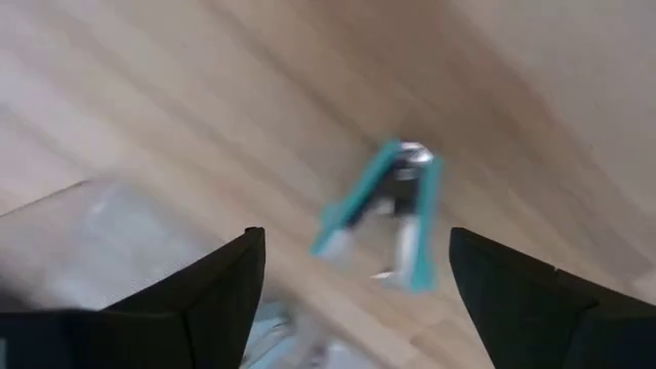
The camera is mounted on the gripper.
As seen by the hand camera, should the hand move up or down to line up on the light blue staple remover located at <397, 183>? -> up
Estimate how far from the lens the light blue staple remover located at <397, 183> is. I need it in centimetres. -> about 12cm
